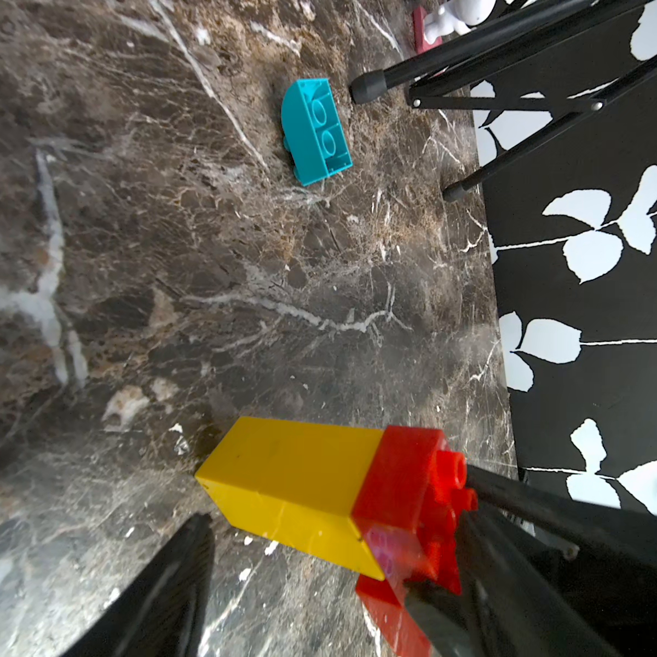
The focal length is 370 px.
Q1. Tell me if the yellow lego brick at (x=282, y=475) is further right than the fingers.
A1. no

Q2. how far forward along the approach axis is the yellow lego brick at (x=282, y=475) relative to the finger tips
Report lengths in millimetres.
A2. 28 mm

